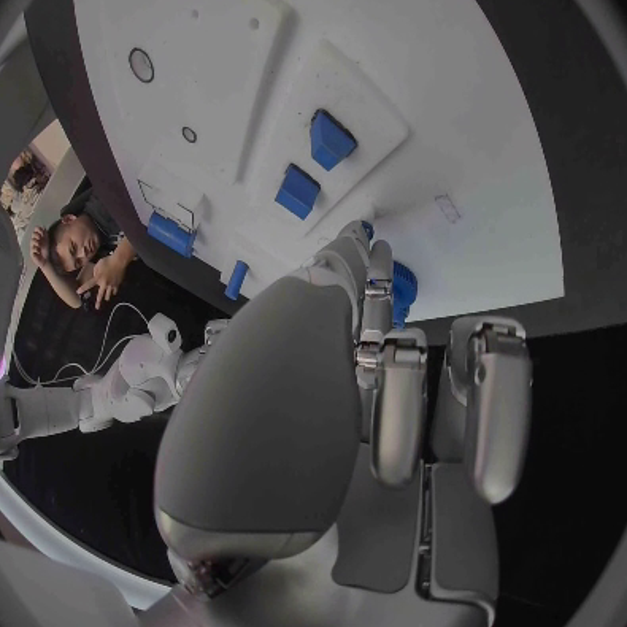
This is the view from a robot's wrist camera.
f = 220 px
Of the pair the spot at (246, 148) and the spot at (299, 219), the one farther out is the spot at (299, 219).
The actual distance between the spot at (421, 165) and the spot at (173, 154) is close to 0.189 meters.
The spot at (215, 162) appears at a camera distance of 0.128 meters.
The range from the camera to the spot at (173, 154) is 0.139 meters.
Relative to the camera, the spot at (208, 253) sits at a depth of 0.293 meters.
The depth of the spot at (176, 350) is 0.288 meters.
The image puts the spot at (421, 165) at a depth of 0.095 meters.
